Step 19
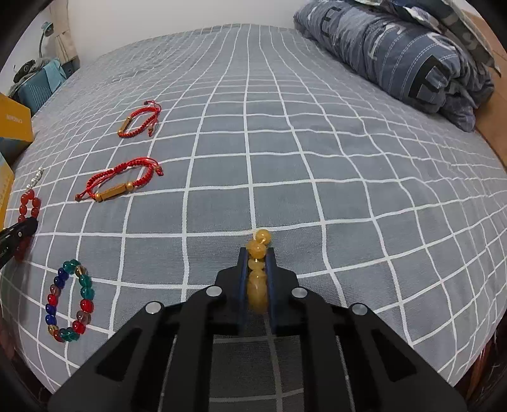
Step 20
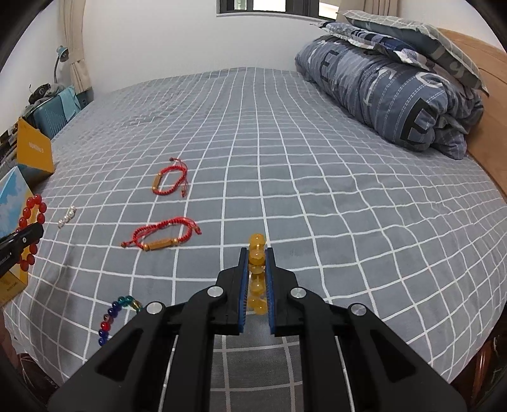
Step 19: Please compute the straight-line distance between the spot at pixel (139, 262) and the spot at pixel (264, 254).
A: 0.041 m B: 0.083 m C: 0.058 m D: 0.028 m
B: 0.083 m

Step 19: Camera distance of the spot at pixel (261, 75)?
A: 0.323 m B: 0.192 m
A: 0.323 m

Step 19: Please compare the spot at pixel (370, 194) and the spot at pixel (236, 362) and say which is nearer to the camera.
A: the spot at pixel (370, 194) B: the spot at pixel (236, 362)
B: the spot at pixel (236, 362)

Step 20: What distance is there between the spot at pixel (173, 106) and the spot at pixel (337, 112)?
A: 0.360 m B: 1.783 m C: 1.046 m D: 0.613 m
D: 0.613 m

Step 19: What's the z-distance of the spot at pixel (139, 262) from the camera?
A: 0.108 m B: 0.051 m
A: 0.108 m

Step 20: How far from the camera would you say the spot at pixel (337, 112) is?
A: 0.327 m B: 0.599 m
B: 0.599 m

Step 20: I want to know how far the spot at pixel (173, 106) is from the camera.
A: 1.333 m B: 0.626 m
B: 0.626 m

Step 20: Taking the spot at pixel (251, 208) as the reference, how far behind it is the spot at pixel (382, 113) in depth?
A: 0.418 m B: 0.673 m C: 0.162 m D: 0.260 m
C: 0.162 m

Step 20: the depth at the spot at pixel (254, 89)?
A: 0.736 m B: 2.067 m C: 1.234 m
A: 0.736 m

